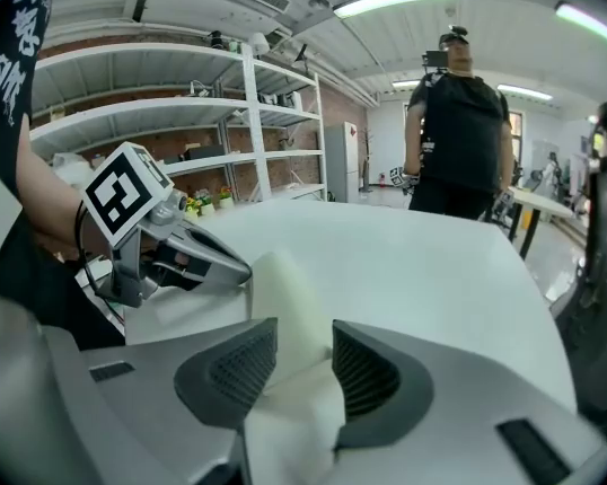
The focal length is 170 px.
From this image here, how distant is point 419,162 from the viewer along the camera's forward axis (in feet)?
2.472

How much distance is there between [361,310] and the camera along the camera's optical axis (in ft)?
0.556

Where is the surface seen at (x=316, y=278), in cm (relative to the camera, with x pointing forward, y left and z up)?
(22.9, -1.8, -4.9)

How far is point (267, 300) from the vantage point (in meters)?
0.170

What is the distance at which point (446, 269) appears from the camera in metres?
0.206

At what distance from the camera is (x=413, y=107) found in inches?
26.53

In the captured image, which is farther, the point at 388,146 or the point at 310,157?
the point at 388,146

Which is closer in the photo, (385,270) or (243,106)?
(385,270)

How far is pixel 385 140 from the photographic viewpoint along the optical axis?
4.563m

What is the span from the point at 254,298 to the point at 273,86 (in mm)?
2350

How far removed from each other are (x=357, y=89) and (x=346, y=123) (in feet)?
5.986

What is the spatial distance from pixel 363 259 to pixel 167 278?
281mm

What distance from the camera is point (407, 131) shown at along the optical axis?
0.741 metres

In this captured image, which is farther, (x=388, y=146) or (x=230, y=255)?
(x=388, y=146)

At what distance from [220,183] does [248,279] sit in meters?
1.850

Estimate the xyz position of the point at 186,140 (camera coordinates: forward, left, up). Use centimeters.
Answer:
(132.2, 114.5, 100.0)

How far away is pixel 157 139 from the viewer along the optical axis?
1.112m

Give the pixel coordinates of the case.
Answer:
(288, 292)
